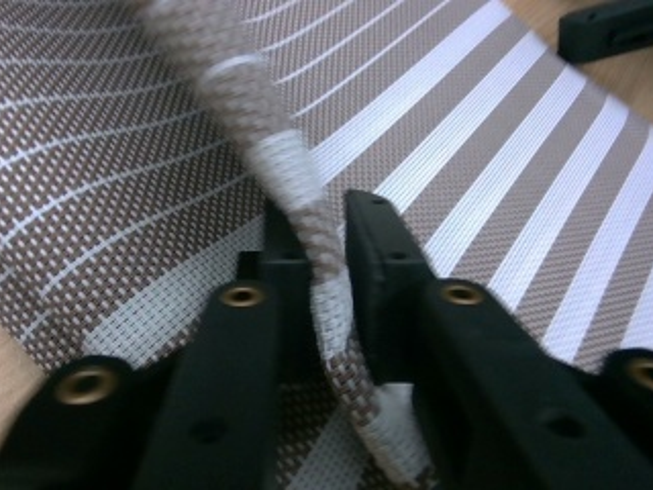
* **camera-to-point at (129, 143) distance:** 0.101 metres
* **viewer distance to the point at (568, 166):** 0.183 metres
* **deeper of the point at (372, 180) and the point at (68, 243):** the point at (372, 180)
* **the point at (386, 301) z distance from camera:** 0.084 metres
* **larger camera distance the point at (403, 442) or the point at (570, 94):** the point at (570, 94)
* **Euclidean distance the point at (372, 180) to the point at (129, 143):** 0.074 metres
